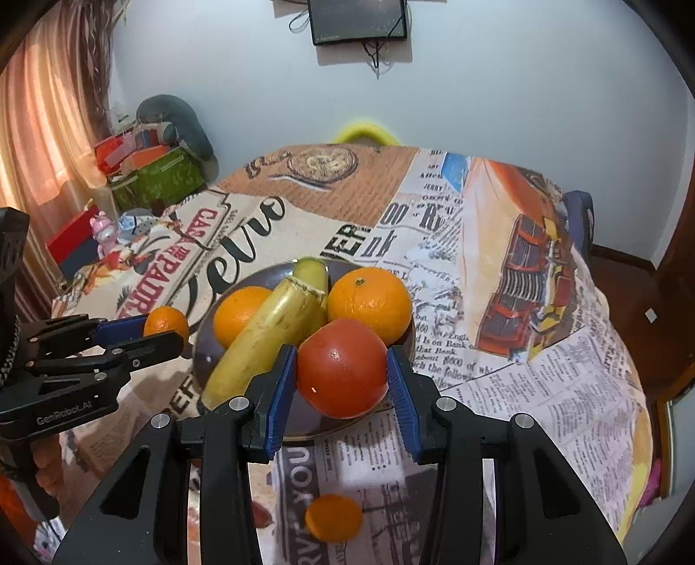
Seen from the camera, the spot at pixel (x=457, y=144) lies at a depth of 100 cm.
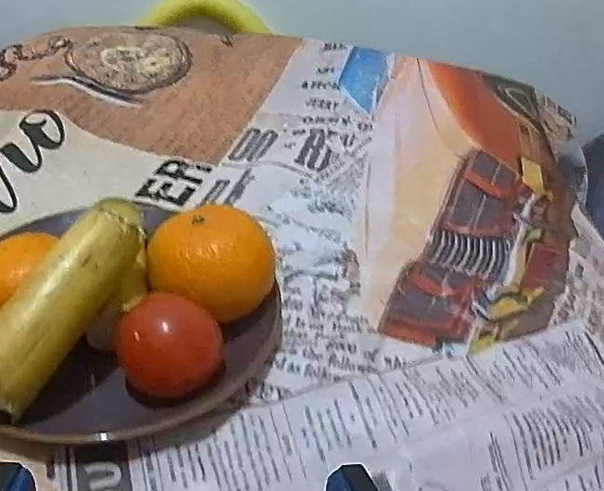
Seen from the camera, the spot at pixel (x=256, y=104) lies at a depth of 54 cm.
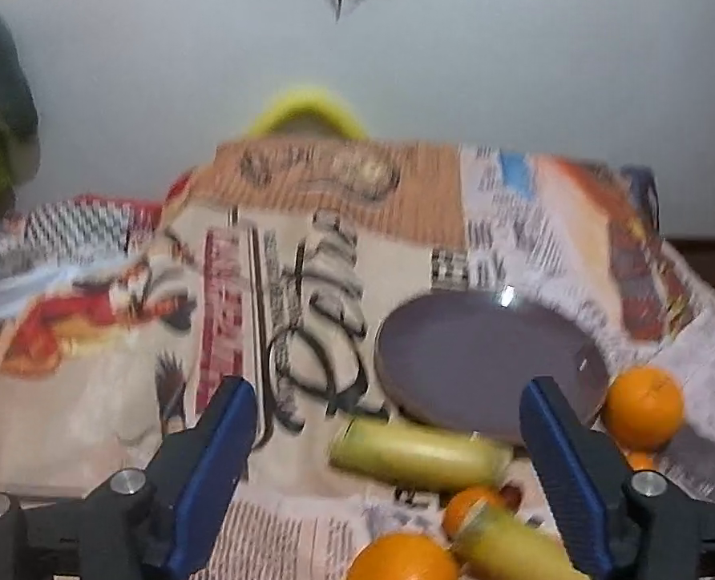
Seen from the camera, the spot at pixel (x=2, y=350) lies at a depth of 34 cm.
